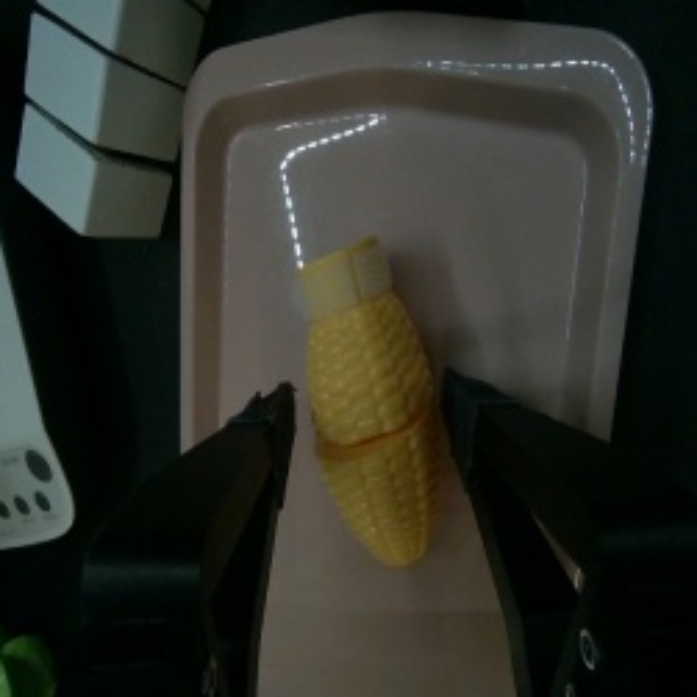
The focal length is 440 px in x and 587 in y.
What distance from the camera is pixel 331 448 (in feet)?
0.424

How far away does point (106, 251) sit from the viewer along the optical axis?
0.194m

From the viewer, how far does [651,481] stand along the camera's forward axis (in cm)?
7.9

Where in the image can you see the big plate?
(548, 162)

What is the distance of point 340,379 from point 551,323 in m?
0.065

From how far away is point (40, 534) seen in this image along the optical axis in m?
0.200

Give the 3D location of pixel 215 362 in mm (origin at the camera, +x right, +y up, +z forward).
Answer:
(-54, -4, 176)

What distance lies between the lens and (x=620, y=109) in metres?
0.114

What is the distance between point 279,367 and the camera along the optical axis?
169mm

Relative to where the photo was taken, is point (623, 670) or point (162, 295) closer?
point (623, 670)

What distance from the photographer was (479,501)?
12.4 centimetres

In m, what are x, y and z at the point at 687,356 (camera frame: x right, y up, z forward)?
(0.095, -0.002, 0.120)

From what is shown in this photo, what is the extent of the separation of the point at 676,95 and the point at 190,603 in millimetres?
145

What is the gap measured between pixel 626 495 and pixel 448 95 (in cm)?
9.7

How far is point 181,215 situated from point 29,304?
0.235 ft

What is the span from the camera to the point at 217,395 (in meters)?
0.179

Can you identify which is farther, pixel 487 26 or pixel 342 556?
pixel 342 556

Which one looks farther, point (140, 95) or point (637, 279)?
point (140, 95)

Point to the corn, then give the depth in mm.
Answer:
(370, 440), 124 mm
